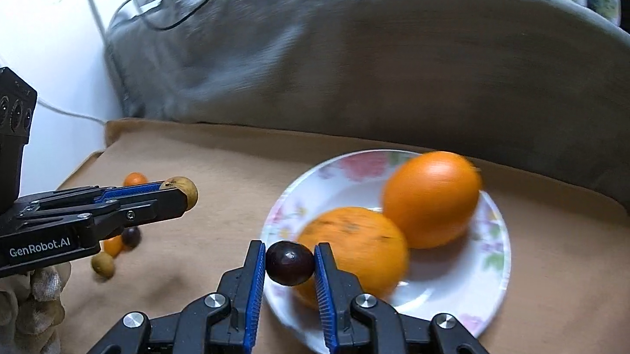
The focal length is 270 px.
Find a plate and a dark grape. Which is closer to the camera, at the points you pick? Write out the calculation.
Plate: at (461, 279), depth ≈ 14.5 cm
Dark grape: at (290, 263), depth ≈ 11.3 cm
Compare the depths: 11.3 < 14.5
Answer: dark grape
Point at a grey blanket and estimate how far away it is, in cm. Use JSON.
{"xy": [488, 66], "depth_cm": 14.8}
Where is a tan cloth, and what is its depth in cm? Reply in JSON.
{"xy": [239, 173], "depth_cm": 28.9}
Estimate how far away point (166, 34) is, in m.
0.277
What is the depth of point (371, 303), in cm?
7.5
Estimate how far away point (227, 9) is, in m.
0.226
